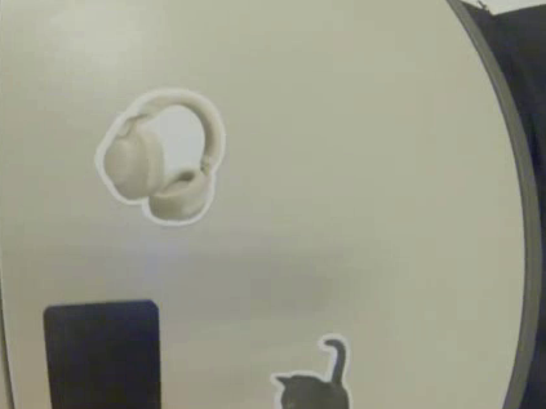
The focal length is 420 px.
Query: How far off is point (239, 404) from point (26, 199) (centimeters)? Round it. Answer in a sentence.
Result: The actual distance between point (26, 199) and point (239, 404) is close to 11 centimeters.
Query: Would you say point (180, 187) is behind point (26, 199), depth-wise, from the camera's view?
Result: yes
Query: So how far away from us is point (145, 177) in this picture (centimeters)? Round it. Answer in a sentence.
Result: Looking through the camera, point (145, 177) is about 14 centimeters away.
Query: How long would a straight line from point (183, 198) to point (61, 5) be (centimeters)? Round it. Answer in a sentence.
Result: Between point (183, 198) and point (61, 5), the distance is 11 centimeters.
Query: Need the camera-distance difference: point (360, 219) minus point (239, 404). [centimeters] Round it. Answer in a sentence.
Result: How much farther point (360, 219) is than point (239, 404) from the camera: 3 centimeters.
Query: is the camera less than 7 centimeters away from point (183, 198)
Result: no
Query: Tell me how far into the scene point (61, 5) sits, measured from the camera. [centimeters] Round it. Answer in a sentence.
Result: The camera sees point (61, 5) at a depth of 14 centimeters.
